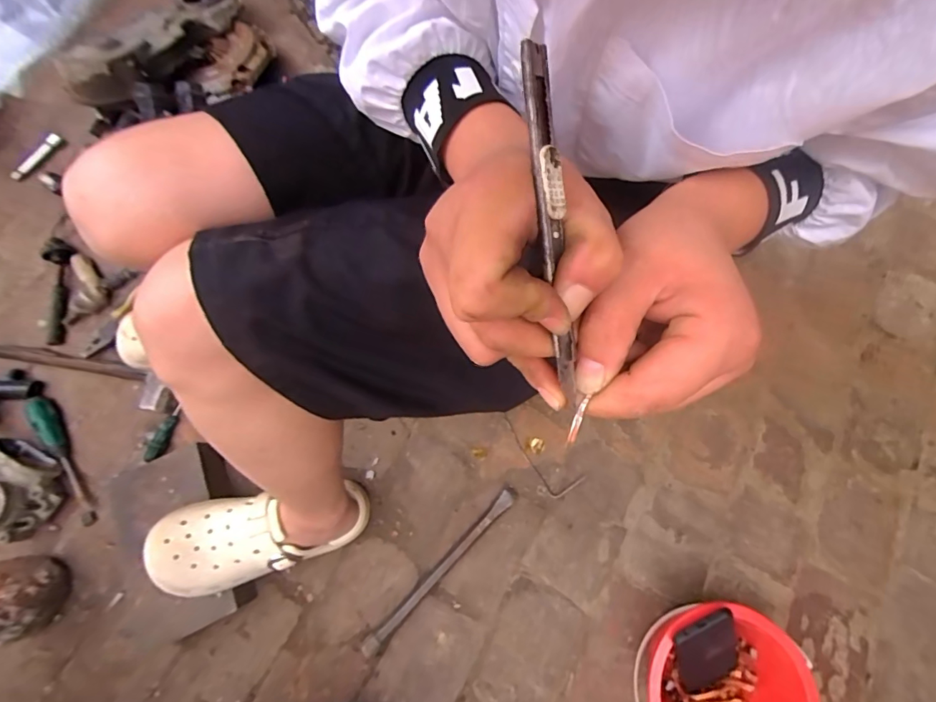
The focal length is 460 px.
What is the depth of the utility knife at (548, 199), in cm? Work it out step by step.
Edges: (532, 41), (574, 404)
Real size across the line of sight ~ 14.5 cm
Apparent size = sqrt((574 - 532)**2 + (404 - 41)**2) = 365 px
Distance from the camera = focal length * real size / apparent size = 460 * 14.5 / 365 = 18.3 cm
